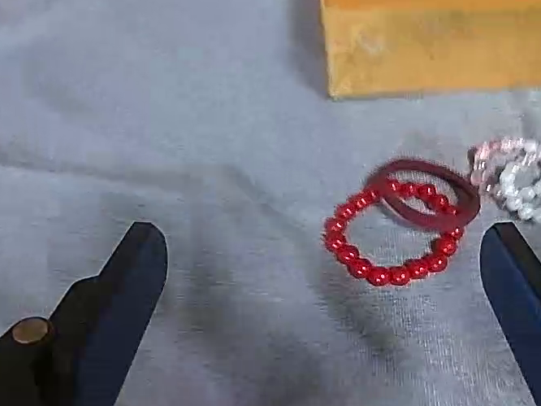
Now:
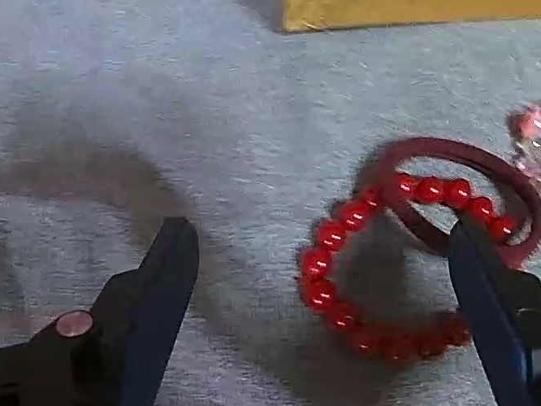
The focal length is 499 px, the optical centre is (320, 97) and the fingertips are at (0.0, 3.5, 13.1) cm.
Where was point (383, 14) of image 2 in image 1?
[394, 86]
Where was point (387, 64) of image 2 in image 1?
[393, 117]
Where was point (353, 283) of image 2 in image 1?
[358, 240]
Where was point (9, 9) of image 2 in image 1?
[134, 73]
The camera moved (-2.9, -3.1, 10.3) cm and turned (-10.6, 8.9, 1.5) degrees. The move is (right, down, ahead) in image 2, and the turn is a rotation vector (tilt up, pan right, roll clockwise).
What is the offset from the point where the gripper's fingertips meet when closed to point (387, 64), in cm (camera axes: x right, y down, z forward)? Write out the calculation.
Same point in image 1: (393, 117)
Lens distortion: small
Corrected for the turn = (393, 117) rotated by (10.6, -8.9, -1.5) degrees = (314, 23)
Shift in x = 314 - 387 = -73 px
Pixels from centre = 314 - 320 = -6 px
Depth = (focal length · move right - pixels from centre · move ahead) / shift = (499 · (-2.9) - (-6) · 10.3) / (-73) = (-1447.1 - (-61.8)) / (-73) = -1385.3 / (-73) = 19.0 cm
Right of the camera = (x - centre x) · depth / focal length = (387 - 320) · 19.0 / 499 = 2.6 cm
Down from the camera = (y - centre y) · depth / focal length = (64 - 97) · 19.0 / 499 = -1.3 cm
From the fingertips = (right, down, depth) - fingertips = (2.6, -1.3, 19.0) - (0.0, 3.5, 13.1) = (2.6, -4.8, 5.9) cm
Between the fingers? no
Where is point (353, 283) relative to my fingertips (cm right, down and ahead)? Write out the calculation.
Same point in image 1: (358, 240)
Lens distortion: small
Corrected for the turn = (358, 240) rotated by (10.6, -8.9, -1.5) degrees = (283, 144)
Shift in y = 144 - 283 = -139 px
Pixels from centre = 144 - 97 = 47 px
Depth = (focal length · move down - pixels from centre · move ahead) / shift = (499 · (-3.1) - 47 · 10.3) / (-139) = (-1546.9 - 484.1) / (-139) = -2031 / (-139) = 14.6 cm
Right of the camera ≈ 1.0 cm
Down from the camera ≈ 5.7 cm
From the fingertips = (right, down, depth) - fingertips = (1.0, 5.7, 14.6) - (0.0, 3.5, 13.1) = (1.0, 2.2, 1.5) cm
Between the fingers? no
